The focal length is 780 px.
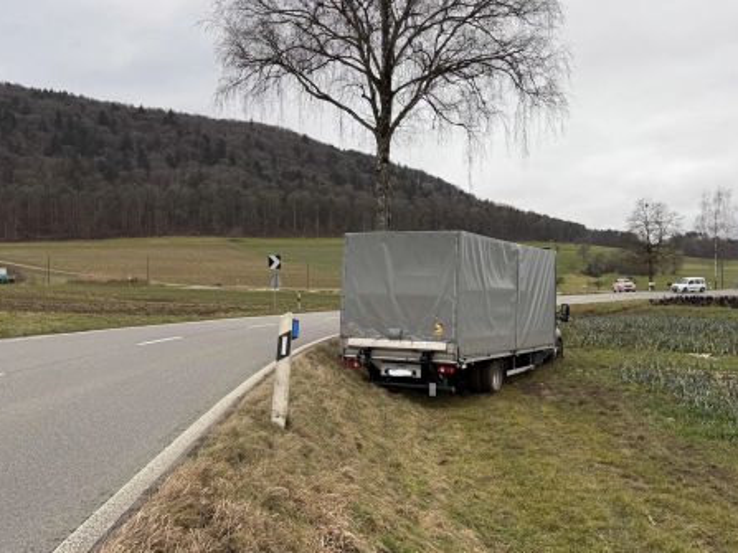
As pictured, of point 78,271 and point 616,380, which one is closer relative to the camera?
point 616,380

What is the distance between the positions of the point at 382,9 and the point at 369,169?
403 centimetres

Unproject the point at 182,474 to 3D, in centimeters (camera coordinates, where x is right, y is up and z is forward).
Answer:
(-126, -134, 541)

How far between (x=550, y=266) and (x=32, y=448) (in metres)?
13.3

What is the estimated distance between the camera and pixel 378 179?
58.2ft

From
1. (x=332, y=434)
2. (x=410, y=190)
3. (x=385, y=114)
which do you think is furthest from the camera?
(x=410, y=190)

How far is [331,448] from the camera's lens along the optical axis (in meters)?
7.80

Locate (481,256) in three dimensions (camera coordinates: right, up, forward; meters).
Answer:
(1.99, 0.35, 13.69)

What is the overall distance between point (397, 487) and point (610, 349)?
630 inches

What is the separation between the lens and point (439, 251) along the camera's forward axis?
12946 millimetres

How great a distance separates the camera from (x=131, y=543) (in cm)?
421

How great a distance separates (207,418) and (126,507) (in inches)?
115

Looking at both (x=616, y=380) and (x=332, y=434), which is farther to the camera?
(x=616, y=380)

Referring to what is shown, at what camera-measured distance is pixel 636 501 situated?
7553 millimetres

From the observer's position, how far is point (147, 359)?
1333cm

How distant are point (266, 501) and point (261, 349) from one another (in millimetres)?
10754

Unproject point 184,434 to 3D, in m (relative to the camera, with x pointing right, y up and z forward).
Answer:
(-1.69, -1.46, 7.36)

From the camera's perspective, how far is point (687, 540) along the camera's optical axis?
6.50 m

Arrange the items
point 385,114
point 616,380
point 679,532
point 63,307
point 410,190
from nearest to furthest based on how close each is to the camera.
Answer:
point 679,532 → point 616,380 → point 385,114 → point 63,307 → point 410,190

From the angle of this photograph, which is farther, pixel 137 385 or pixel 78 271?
pixel 78 271

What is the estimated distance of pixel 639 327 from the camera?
26.1m

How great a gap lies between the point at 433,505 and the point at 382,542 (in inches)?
73.5

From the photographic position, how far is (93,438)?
7.23 meters
